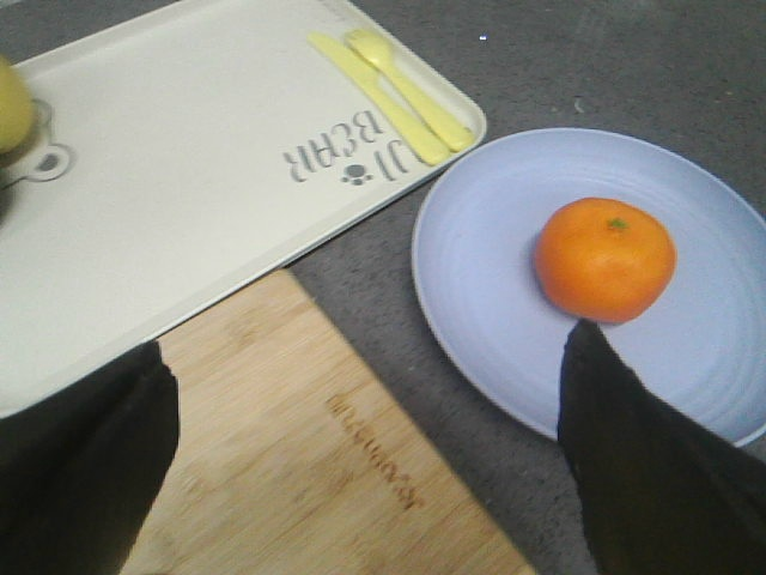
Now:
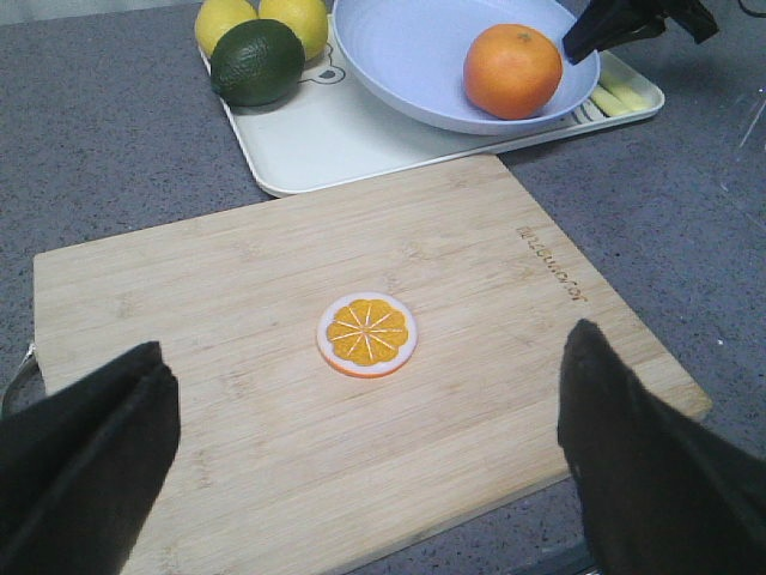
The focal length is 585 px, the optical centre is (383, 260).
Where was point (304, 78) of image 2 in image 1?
[15, 177]
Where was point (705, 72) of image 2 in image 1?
[527, 58]
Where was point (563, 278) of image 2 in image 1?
[391, 474]
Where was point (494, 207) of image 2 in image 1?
[295, 368]
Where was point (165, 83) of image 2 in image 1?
out of view
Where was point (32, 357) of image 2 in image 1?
out of view
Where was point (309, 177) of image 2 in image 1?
[38, 369]
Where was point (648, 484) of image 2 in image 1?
on the gripper
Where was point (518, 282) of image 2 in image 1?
[336, 497]
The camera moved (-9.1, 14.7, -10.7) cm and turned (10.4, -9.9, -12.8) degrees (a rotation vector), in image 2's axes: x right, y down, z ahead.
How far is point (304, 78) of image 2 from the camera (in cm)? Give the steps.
Match in image 1: (15, 177)
Lens distortion: small
Corrected for the turn = (15, 177) rotated by (-10.4, 9.9, 12.8) degrees = (161, 225)
Shift in y = 225 - 78 = 147 px
Pixels from centre = 225 - 260 = -35 px
Depth = (focal length * move down - pixels from centre * move ahead) / shift = (585 * 14.7 - (-35) * (-10.7)) / 147 = (8599.5 - 374.5) / 147 = 8225 / 147 = 56.0 cm
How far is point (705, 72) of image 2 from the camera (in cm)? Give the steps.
Match in image 1: (527, 58)
Lens distortion: small
Corrected for the turn = (527, 58) rotated by (-10.4, 9.9, 12.8) degrees = (663, 210)
Shift in y = 210 - 72 = 138 px
Pixels from centre = 210 - 260 = -50 px
Depth = (focal length * move down - pixels from centre * move ahead) / shift = (585 * 14.7 - (-50) * (-10.7)) / 138 = (8599.5 - 535) / 138 = 8064.5 / 138 = 58.4 cm
